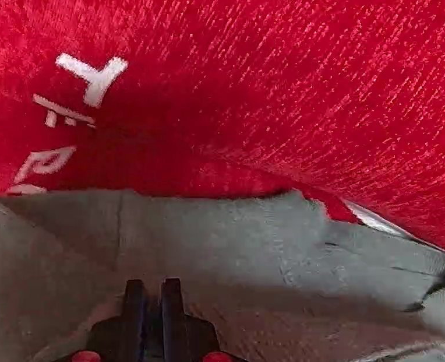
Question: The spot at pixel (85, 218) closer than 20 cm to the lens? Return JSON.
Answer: {"result": true}

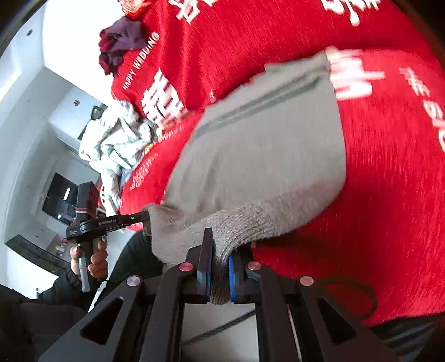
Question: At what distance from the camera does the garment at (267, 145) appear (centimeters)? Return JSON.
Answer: {"result_cm": 23.4}

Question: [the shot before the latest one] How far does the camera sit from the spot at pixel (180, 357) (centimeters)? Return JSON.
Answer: {"result_cm": 8.1}

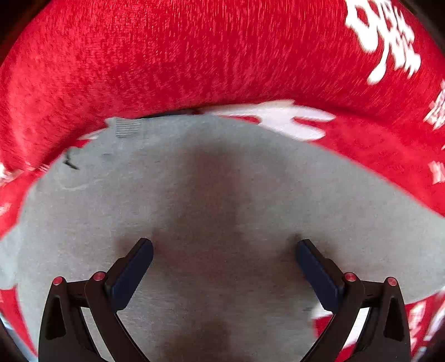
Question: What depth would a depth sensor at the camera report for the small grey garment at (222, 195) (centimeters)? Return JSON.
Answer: {"result_cm": 12.1}

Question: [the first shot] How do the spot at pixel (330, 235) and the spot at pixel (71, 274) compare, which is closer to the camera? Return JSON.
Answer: {"result": "spot at pixel (71, 274)"}

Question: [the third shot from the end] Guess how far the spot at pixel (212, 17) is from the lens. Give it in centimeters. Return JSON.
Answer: {"result_cm": 10.6}

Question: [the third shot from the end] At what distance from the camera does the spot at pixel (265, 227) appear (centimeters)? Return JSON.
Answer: {"result_cm": 17.6}

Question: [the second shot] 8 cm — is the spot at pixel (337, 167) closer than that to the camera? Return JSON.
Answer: {"result": false}

